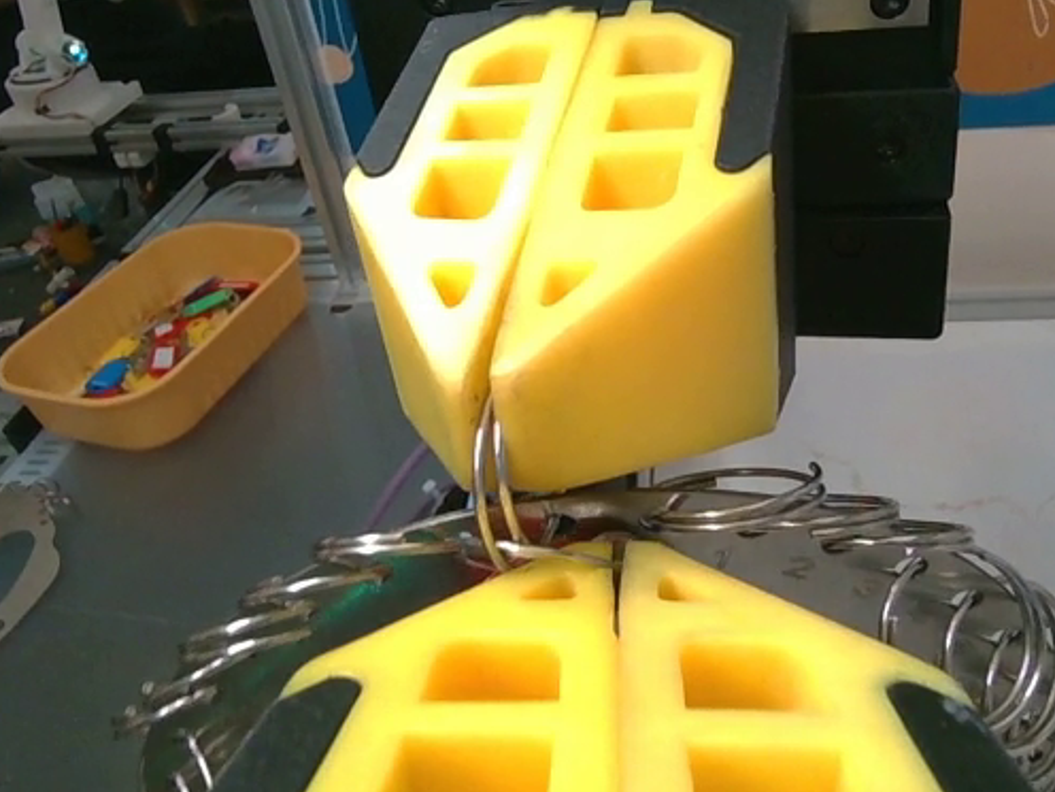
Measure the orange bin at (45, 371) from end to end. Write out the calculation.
True size ~ 24.9 cm
Edge pixels: (49, 429), (294, 234)
Size in the image = sqrt((294 - 49)**2 + (429 - 234)**2) = 313 px
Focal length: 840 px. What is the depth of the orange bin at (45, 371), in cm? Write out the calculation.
Depth = focal length * true size / size in the image = 840 * 24.9 / 313 = 66.8 cm
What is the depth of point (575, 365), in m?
0.076
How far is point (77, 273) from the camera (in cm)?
255.7
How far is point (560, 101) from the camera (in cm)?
10.0
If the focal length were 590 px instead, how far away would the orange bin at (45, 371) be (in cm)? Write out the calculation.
Depth = focal length * true size / size in the image = 590 * 24.9 / 313 = 46.9 cm
